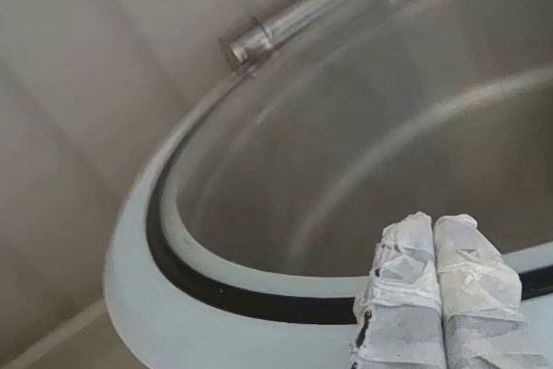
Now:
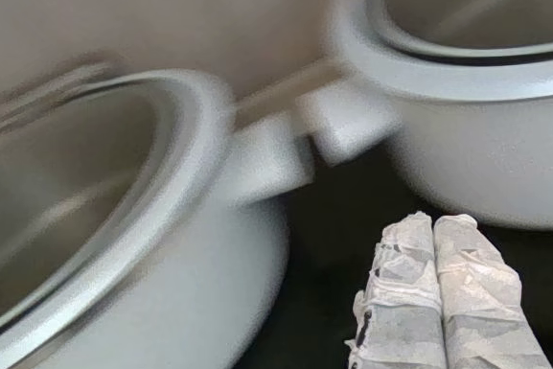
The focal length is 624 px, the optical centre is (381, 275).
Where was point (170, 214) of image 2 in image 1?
out of view
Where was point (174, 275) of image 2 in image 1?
out of view
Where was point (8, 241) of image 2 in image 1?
out of view
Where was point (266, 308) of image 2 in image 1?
out of view
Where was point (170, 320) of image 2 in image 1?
out of view
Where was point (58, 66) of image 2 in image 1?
out of view
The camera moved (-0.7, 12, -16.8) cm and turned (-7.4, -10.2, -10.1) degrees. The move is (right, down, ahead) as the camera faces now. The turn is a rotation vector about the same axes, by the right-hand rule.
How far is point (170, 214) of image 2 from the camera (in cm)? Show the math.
Match in image 1: out of view, so can't triangulate
Depth ≈ 34.1 cm
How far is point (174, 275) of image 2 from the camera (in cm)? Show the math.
Match in image 1: out of view, so can't triangulate
Depth ≈ 35.5 cm
